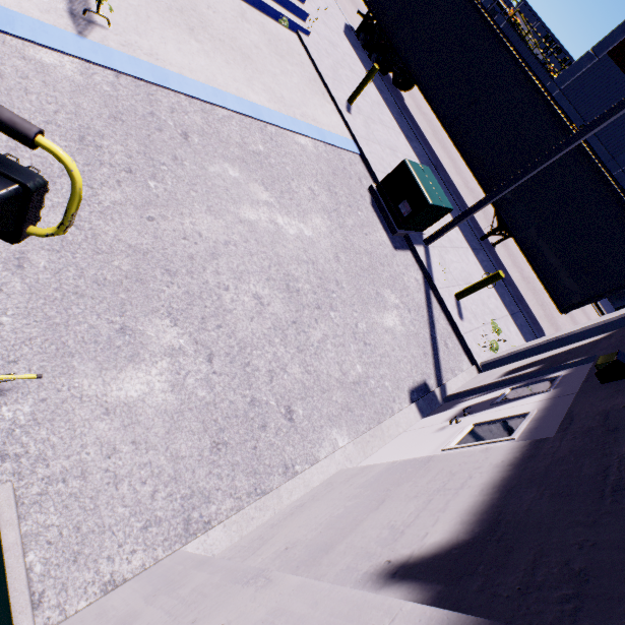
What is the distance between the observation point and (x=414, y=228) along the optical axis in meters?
8.56

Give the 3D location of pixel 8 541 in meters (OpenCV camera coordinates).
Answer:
(-2.10, 1.58, 2.22)

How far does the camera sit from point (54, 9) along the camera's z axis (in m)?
4.71

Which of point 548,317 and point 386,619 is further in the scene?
point 548,317

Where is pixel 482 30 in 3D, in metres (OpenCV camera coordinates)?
(5.74, -9.53, 11.06)

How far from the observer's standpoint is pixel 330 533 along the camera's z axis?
2459 millimetres

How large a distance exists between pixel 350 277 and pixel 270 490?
397 centimetres

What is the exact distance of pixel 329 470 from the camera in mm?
4122

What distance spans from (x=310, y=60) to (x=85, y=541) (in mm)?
12349

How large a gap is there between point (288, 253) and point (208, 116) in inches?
117

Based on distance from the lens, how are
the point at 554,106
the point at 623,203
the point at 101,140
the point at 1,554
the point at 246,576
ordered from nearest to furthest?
the point at 246,576
the point at 1,554
the point at 101,140
the point at 623,203
the point at 554,106

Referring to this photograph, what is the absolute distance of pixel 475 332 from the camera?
830 centimetres

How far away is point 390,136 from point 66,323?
37.2 ft

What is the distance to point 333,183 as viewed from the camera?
760 cm

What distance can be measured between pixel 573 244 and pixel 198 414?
11.8 metres

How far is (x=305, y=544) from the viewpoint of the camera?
245 centimetres

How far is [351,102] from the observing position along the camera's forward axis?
33.1 ft

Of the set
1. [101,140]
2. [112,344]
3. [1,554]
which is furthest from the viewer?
[101,140]

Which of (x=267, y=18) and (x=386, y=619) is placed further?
(x=267, y=18)

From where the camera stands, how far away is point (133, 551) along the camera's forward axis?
271 cm

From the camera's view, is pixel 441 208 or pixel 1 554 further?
pixel 441 208

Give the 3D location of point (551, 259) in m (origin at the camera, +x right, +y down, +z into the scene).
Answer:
(7.63, -1.69, 10.51)

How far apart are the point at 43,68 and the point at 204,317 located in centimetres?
394
